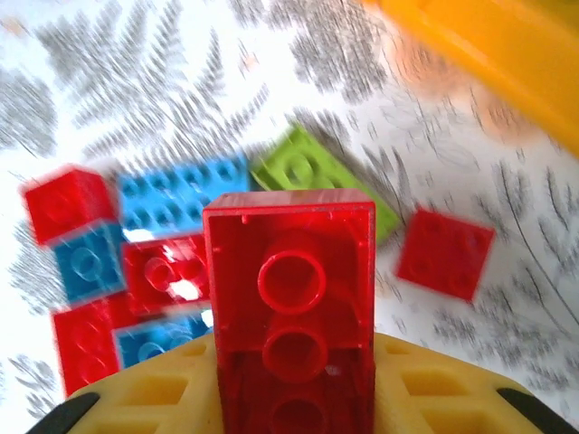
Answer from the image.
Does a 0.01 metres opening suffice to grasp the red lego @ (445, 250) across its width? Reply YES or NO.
NO
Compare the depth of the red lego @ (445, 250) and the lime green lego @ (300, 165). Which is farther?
the lime green lego
